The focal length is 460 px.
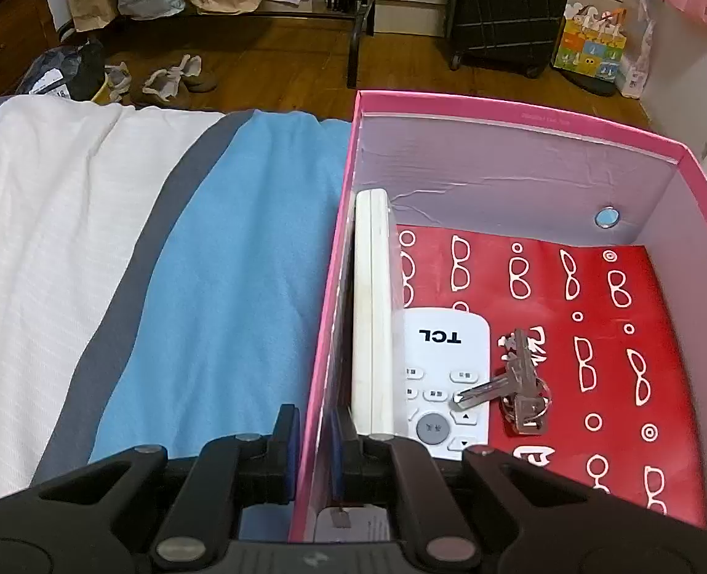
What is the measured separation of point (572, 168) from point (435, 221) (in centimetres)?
9.2

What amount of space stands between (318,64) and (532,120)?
3.913 ft

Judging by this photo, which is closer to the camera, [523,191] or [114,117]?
[523,191]

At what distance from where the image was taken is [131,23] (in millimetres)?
1313

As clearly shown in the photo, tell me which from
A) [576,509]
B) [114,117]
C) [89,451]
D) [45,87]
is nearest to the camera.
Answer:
[576,509]

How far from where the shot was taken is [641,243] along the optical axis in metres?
0.262

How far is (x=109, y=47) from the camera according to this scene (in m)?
1.269

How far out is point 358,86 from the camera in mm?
1192

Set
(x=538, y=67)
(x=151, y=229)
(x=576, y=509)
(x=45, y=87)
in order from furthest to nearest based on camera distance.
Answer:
(x=538, y=67), (x=45, y=87), (x=151, y=229), (x=576, y=509)

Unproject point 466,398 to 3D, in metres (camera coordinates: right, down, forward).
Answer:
(0.053, 0.051, 0.206)

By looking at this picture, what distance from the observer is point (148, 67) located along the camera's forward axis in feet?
3.996

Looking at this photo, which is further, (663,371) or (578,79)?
(578,79)

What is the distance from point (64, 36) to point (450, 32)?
49.29 inches

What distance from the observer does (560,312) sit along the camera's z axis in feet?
0.814

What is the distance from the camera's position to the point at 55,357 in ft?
0.777

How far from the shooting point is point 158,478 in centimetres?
7.9

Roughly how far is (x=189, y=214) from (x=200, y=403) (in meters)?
0.141

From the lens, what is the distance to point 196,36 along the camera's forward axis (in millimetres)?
1344

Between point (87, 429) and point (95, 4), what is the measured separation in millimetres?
1408

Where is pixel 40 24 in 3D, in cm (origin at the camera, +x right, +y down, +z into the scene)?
(-66.1, -58.9, 70.9)

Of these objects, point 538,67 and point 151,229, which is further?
point 538,67

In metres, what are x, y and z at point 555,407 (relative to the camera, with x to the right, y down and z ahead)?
(0.104, 0.060, 0.214)

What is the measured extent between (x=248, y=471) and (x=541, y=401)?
171mm
